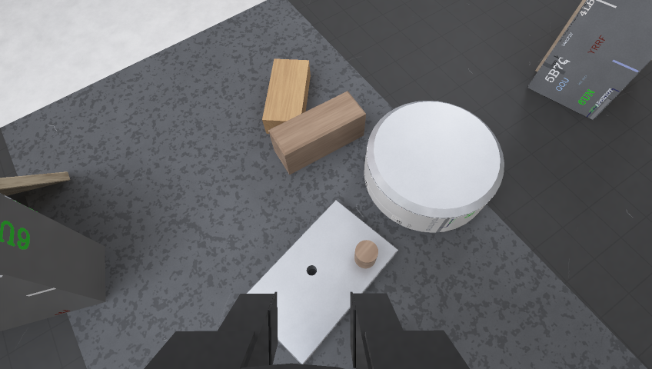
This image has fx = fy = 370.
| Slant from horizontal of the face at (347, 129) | 90 degrees |
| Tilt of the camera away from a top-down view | 26 degrees |
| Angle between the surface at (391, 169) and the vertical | 90 degrees |
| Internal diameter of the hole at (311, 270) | 0.6 centimeters |
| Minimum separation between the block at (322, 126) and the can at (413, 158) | 1.1 centimeters |
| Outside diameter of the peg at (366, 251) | 1.3 centimeters |
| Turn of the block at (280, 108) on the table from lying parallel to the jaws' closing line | 85 degrees |
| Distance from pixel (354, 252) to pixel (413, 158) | 6.8 centimeters |
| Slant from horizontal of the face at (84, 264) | 90 degrees |
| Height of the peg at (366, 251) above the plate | 1.5 centimeters |
